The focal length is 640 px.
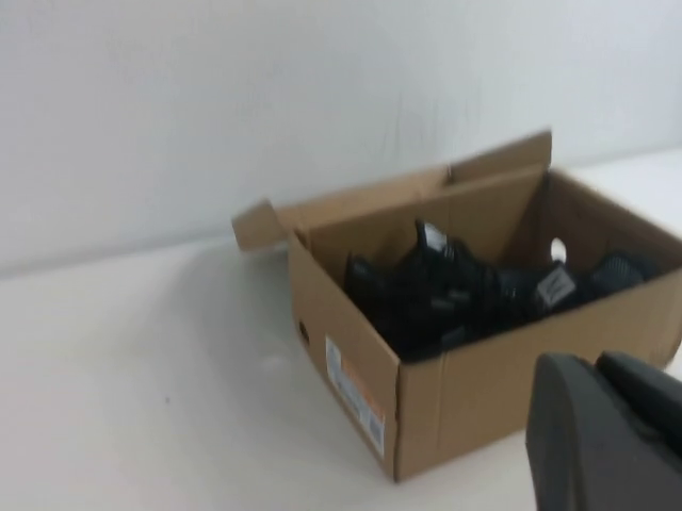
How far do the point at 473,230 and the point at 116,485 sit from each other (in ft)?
1.445

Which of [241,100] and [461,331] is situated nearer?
[461,331]

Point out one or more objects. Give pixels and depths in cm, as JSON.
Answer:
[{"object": "shoes", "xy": [437, 299], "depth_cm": 62.0}]

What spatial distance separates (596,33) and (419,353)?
0.554m

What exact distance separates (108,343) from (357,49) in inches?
17.56

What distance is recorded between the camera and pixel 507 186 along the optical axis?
70.9 cm

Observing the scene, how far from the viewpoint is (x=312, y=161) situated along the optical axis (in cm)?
85.7

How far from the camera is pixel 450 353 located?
469 millimetres

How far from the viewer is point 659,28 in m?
0.915

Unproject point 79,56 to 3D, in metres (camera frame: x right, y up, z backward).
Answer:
(-0.270, 0.223, -0.682)

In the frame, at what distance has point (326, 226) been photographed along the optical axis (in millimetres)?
623

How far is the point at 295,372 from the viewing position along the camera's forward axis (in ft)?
2.105

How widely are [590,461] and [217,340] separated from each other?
0.630 meters

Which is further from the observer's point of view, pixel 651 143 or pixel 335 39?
pixel 651 143

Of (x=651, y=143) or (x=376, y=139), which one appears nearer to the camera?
(x=376, y=139)

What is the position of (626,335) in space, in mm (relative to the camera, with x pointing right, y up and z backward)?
(250, -57, -566)

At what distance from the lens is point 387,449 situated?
516 millimetres

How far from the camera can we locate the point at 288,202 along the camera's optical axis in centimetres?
87.8
